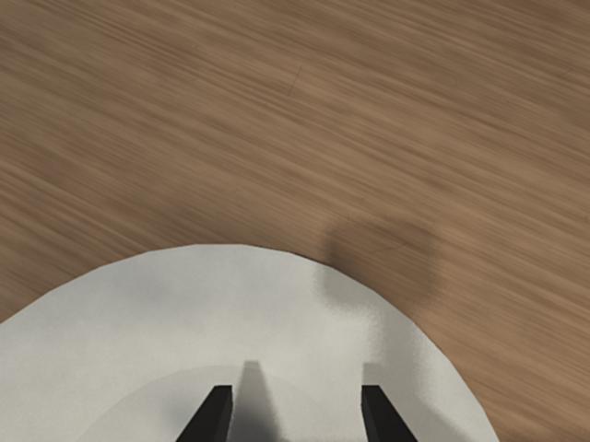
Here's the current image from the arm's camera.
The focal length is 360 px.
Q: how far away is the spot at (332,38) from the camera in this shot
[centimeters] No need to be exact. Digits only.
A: 25
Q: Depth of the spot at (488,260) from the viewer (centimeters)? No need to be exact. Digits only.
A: 20
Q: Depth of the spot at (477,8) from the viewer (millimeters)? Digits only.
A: 278
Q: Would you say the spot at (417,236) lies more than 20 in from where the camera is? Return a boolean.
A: False
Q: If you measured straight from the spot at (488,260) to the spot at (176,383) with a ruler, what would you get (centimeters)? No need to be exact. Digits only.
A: 17
